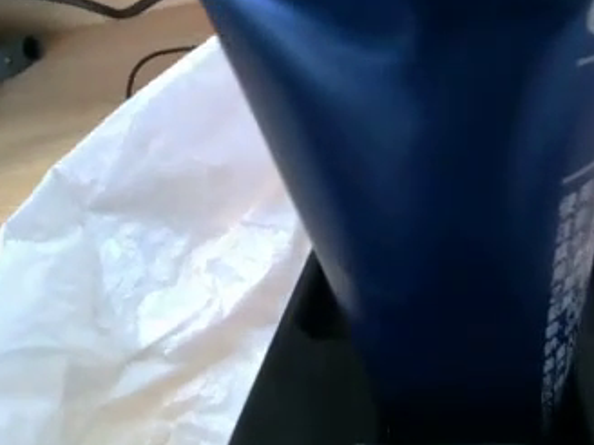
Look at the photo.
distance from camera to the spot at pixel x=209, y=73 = 15.4cm
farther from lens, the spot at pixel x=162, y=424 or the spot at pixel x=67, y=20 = the spot at pixel x=67, y=20
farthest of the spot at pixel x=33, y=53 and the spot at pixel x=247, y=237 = the spot at pixel x=33, y=53
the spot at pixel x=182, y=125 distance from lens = 15.8cm
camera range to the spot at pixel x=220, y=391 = 15.5cm
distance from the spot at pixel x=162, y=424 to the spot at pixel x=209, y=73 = 8.6cm
